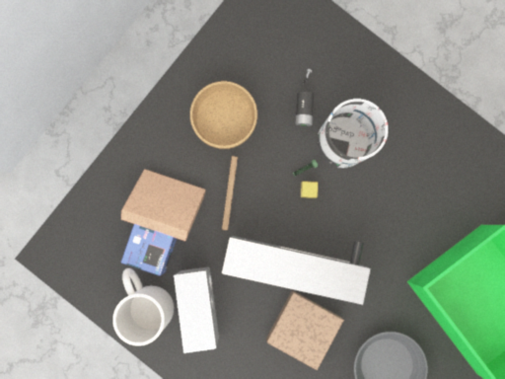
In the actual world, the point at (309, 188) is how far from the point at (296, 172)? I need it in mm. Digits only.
35

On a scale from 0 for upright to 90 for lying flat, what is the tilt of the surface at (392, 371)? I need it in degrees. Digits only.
90

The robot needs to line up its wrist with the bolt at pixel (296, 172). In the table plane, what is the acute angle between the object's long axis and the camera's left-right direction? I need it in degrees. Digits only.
27

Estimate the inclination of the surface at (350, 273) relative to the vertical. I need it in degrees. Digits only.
90

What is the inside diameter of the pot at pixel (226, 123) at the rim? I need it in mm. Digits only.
96

